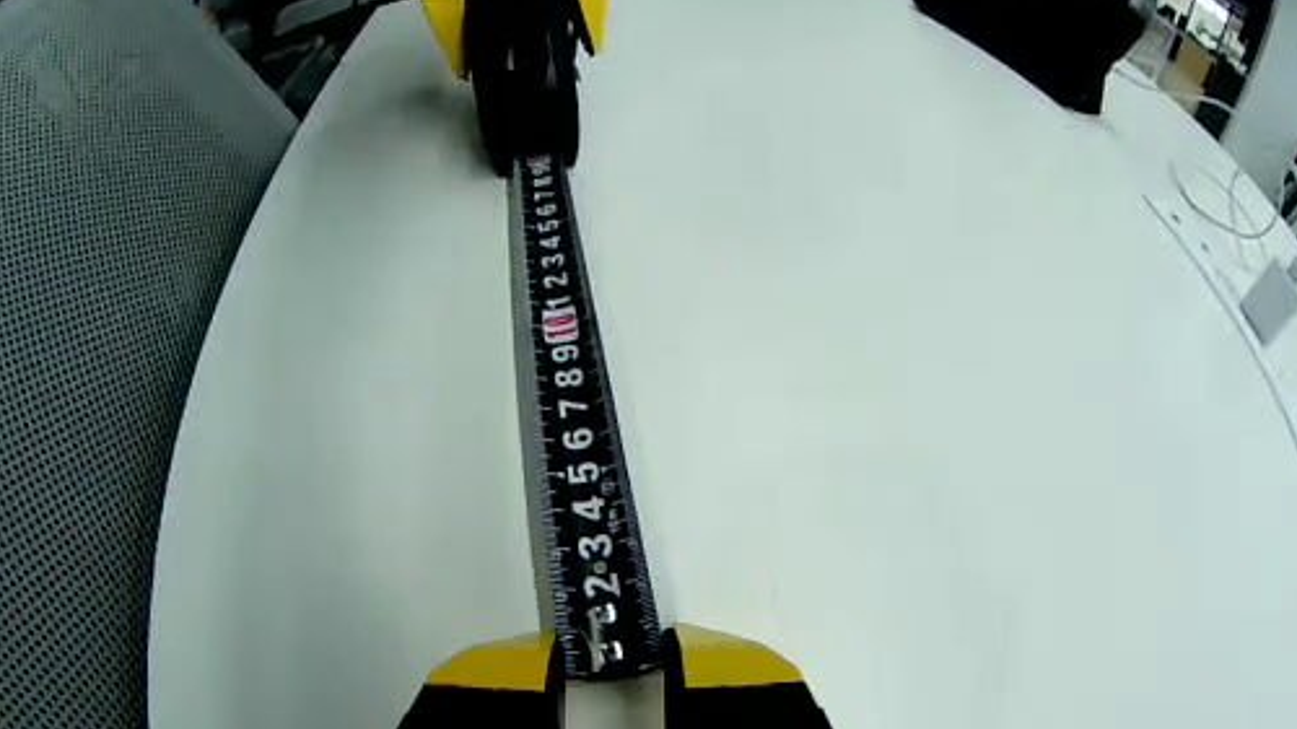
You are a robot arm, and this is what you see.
Q1. The tape measure at pixel [590, 548] is how far from the camera?
(A) 13.1cm
(B) 24.1cm
(C) 44.1cm
A1. A

Q2. Check whether the width of the tape measure at pixel [590, 548] is under 1cm.
(A) No
(B) Yes
A2. A

